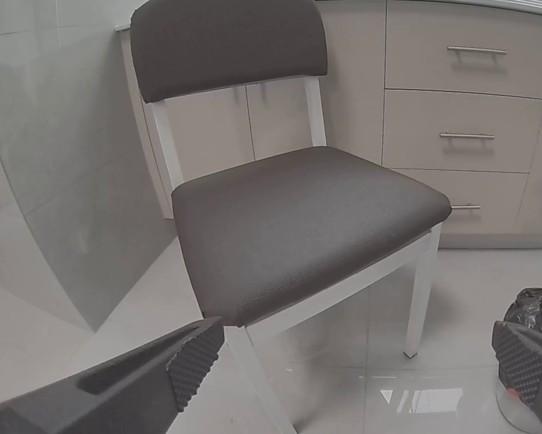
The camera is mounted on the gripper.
the depth at the surface at (x=242, y=289) in mm? Digits only.
302
How far would I have to move to get from the surface at (x=439, y=370) to the surface at (x=261, y=98) in a straight line in mm? Digits only.
828
Which object, the surface at (x=261, y=98) or the surface at (x=187, y=291), has more distance to the camera?
surface at (x=187, y=291)
Guess how far the surface at (x=441, y=272) is from the lens. (in mm) Digits only.
822
Depth ordering question: the surface at (x=248, y=87) in front of the surface at (x=437, y=259) relative to the camera? (Y/N)
Y.
If I'm looking through this camera, how far away is the surface at (x=439, y=370) in mm? Digits only.
566
what's the real distance the surface at (x=437, y=259) to the surface at (x=441, y=272)
(in mm) Digits only.
62
